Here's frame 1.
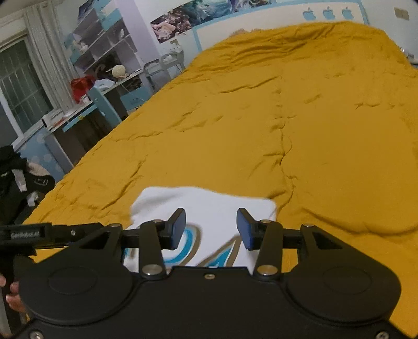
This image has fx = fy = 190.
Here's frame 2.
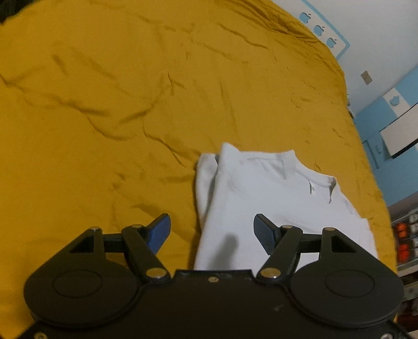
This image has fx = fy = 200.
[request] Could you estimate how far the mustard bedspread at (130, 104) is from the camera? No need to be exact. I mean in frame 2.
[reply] 0.20 m
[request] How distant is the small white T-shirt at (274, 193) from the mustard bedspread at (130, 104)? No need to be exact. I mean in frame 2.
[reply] 0.21 m
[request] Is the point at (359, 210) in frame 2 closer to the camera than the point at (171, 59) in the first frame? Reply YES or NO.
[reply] YES
